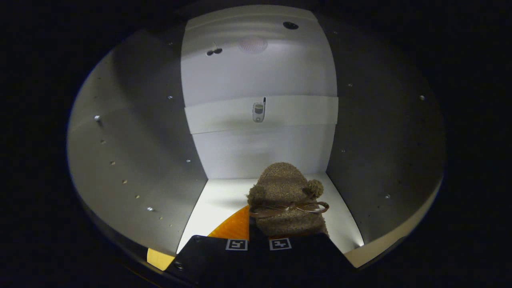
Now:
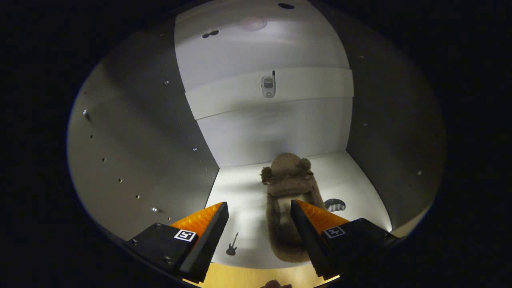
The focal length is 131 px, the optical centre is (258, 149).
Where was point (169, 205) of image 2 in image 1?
[163, 207]
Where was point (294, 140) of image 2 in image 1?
[277, 160]
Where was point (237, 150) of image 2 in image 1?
[225, 164]
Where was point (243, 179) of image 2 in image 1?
[228, 192]
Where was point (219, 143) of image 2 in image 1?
[210, 156]
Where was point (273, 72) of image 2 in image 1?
[264, 98]
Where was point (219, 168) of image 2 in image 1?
[207, 179]
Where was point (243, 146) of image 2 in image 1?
[231, 162]
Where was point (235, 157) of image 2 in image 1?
[223, 171]
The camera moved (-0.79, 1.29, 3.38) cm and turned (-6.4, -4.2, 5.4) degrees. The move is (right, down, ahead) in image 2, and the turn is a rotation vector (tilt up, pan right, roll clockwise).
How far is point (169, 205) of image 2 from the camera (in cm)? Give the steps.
Same point in image 1: (163, 207)
Lens distortion: too large to triangulate
Depth by eye ≈ 13.9 cm
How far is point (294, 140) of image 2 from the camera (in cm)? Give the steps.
Same point in image 1: (277, 160)
Lens distortion: small
With the camera's turn undone = (277, 160) rotated by (6.4, 4.2, -5.4) degrees = (287, 143)
Shift in x = 287 - 294 = -7 px, too small to triangulate
Depth by eye ≈ 26.8 cm
